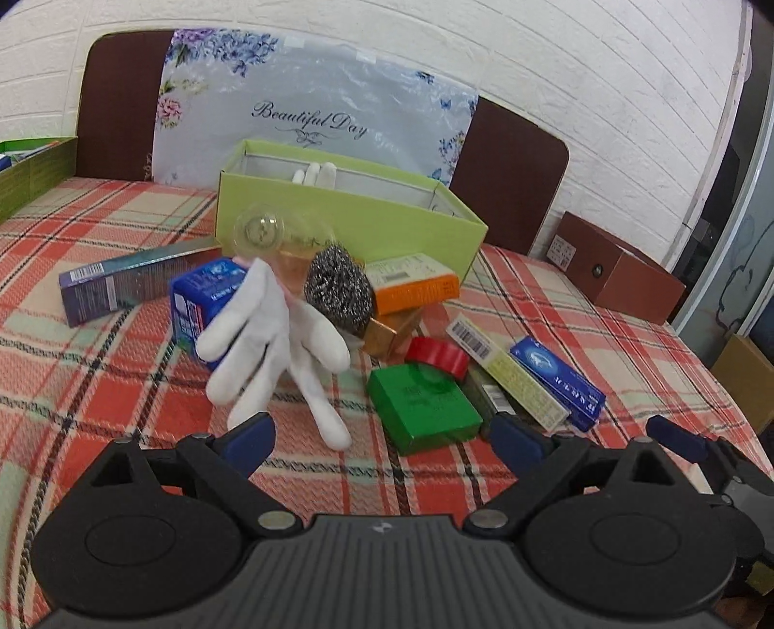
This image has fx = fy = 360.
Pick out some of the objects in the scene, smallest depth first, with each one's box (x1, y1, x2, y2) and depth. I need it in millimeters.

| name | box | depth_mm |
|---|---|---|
| white glove | [196, 259, 351, 450] | 190 |
| blue box | [170, 258, 246, 360] | 193 |
| green box | [367, 364, 481, 455] | 220 |
| red tape roll | [405, 337, 470, 380] | 243 |
| yellow box | [447, 315, 569, 432] | 247 |
| orange and white box | [364, 254, 460, 315] | 264 |
| brown cardboard box | [362, 308, 423, 360] | 264 |
| blue box | [510, 337, 606, 432] | 283 |
| green box | [216, 140, 487, 280] | 324 |
| clear plastic bottle | [233, 204, 336, 296] | 324 |
| brown cardboard box | [548, 213, 685, 324] | 498 |
| brown chair | [76, 30, 568, 254] | 538 |

